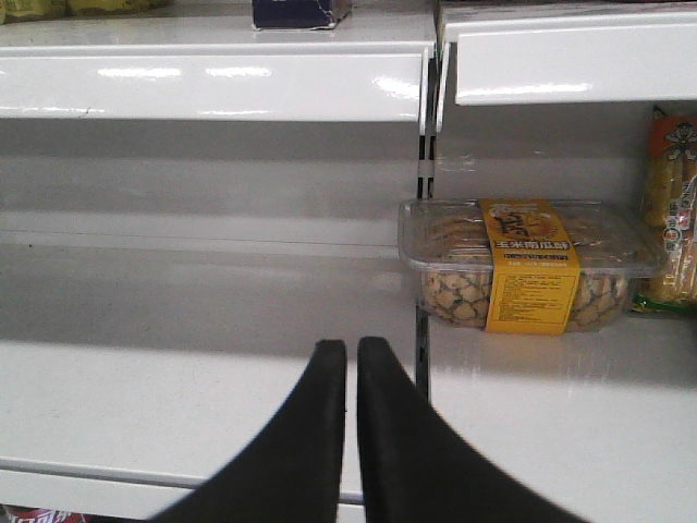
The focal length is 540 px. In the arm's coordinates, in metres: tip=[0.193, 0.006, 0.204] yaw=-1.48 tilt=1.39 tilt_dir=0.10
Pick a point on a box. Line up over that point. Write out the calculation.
Box: pixel (443, 240)
Spot straight below the gripper: (348, 380)
Offset right in the picture ≈ 0.088 m
Offset up in the picture ≈ 0.361 m
Picture right, in the arm's axes = (cos(yaw), sin(yaw)) = (cos(-1.48), sin(-1.48)) = (0.091, -0.996)
Picture up, in the arm's axes = (-sin(yaw), cos(yaw)) = (0.996, 0.091)
Move = offset right × picture right + offset up × picture up = 0.088 × (0.091, -0.996) + 0.361 × (0.996, 0.091) = (0.368, -0.055) m
New position = tip + move = (0.193, 0.006) + (0.368, -0.055) = (0.561, -0.049) m
Distance to move = √(0.368² + (-0.055)²) = 0.372 m
Lined up before the move (within 0.02 m)? 0.372 ≥ 0.02, so no
